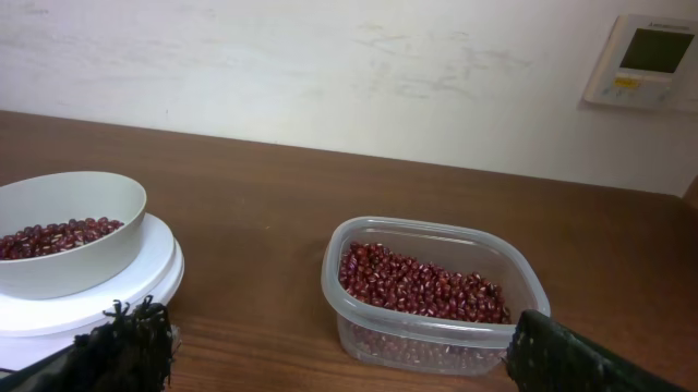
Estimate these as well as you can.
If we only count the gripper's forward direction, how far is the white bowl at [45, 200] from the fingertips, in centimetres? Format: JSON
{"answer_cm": 19.8}

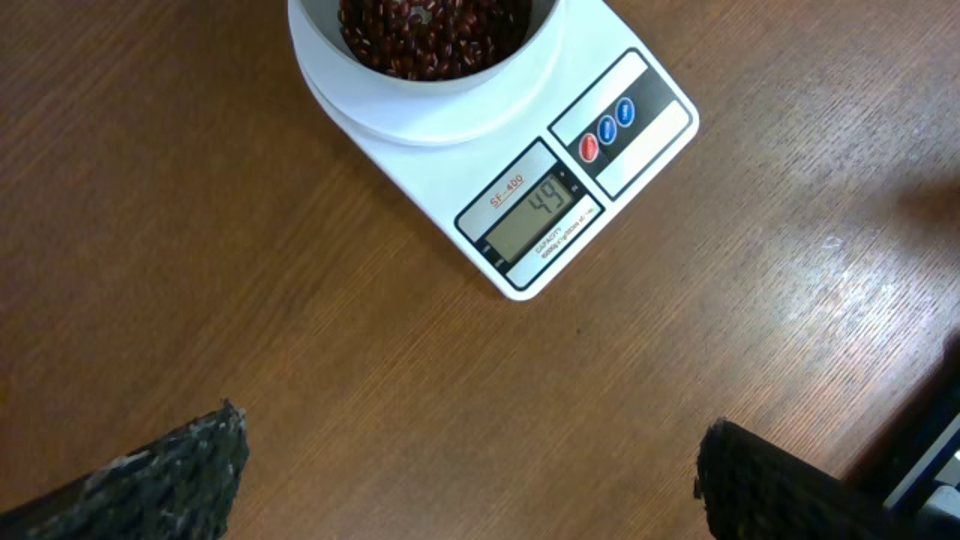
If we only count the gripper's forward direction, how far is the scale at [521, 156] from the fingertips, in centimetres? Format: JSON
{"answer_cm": 19.9}

